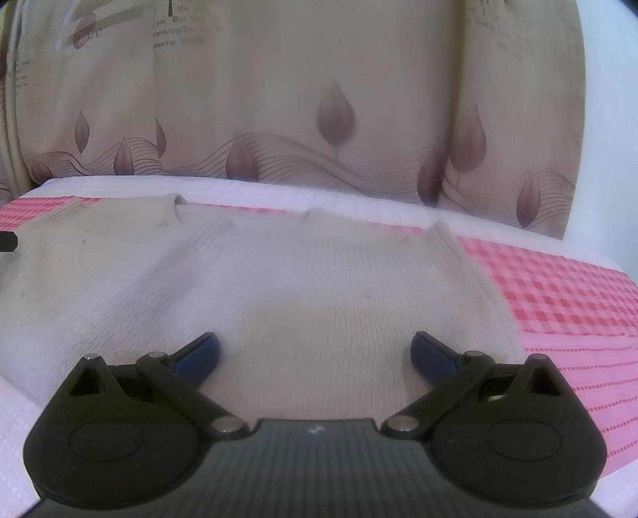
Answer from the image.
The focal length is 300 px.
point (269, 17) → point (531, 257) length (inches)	18.4
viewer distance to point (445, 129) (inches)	13.6
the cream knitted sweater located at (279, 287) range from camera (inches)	7.7
